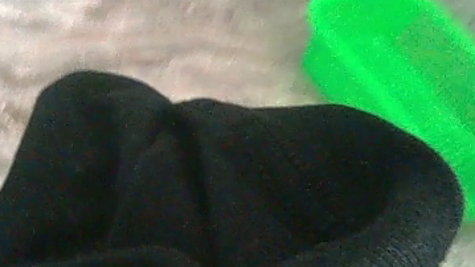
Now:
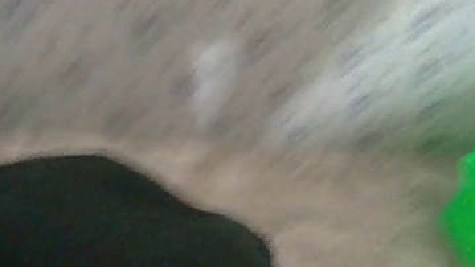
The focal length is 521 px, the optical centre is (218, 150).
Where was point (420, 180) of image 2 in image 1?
[305, 12]
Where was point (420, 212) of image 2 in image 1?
[304, 37]
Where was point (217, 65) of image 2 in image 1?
out of view
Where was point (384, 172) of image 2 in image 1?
[271, 7]
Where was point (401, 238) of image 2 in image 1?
[285, 59]
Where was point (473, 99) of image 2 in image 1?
out of view
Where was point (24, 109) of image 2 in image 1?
out of view
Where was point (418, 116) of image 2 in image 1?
out of view
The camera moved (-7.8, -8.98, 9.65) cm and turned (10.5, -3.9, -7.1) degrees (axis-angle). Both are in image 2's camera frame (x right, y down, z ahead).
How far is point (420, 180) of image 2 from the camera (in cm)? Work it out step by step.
Same point in image 1: (305, 12)
Lens distortion: small
With the camera's turn undone = (305, 12) rotated by (-10.5, 3.9, 7.1) degrees = (349, 123)
Parallax in x = 349 - 420 = -71 px
Pixels from centre = 349 - 218 = 131 px
Depth = (focal length × move right - pixels from centre × move ahead) / parallax = (521 × (-7.8) - 131 × 9.65) / (-71) = (-4063.8 - 1264.15) / (-71) = -5327.95 / (-71) = 75.0 cm
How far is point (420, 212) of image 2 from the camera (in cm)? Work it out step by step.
Same point in image 1: (304, 37)
Lens distortion: small
With the camera's turn undone = (304, 37) rotated by (-10.5, 3.9, 7.1) degrees = (346, 147)
Parallax in x = 346 - 420 = -74 px
Pixels from centre = 346 - 218 = 128 px
Depth = (focal length × move right - pixels from centre × move ahead) / parallax = (521 × (-7.8) - 128 × 9.65) / (-74) = (-4063.8 - 1235.2) / (-74) = -5299 / (-74) = 71.6 cm
